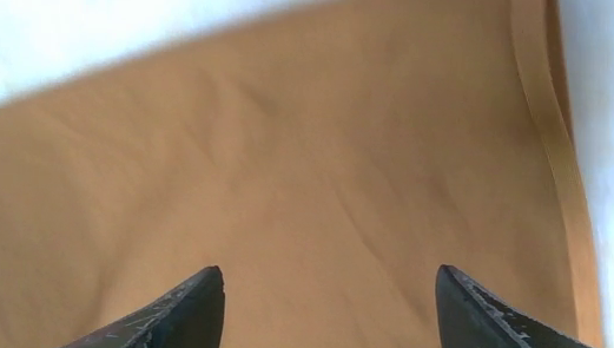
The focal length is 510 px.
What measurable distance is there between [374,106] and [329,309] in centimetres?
9.4

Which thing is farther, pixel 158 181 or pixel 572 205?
pixel 158 181

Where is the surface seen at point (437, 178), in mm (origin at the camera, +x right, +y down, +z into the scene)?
(48, 2, 182)

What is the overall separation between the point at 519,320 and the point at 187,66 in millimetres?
176

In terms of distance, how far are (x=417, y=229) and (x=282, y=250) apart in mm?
66

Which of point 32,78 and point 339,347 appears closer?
point 339,347

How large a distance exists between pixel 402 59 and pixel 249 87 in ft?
0.221

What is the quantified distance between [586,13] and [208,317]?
136 millimetres

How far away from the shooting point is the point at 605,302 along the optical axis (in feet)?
0.537

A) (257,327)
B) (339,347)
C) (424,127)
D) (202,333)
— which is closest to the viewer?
(202,333)

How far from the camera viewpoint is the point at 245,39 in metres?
0.208

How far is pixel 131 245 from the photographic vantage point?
282 mm

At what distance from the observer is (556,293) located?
6.74 inches

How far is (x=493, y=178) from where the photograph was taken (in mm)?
172

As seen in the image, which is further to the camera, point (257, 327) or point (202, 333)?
point (257, 327)

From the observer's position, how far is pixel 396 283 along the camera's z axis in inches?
8.01

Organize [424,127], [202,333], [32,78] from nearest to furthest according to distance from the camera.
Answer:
1. [202,333]
2. [424,127]
3. [32,78]

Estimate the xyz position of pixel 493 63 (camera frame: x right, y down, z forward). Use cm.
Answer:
(6.0, -3.6, 16.2)

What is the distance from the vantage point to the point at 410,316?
0.204 metres

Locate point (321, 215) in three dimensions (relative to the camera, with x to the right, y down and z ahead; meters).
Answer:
(0.006, 0.017, 0.213)

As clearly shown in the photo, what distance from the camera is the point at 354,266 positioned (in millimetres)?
212

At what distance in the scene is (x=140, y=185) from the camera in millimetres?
264

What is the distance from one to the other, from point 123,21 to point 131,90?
30mm
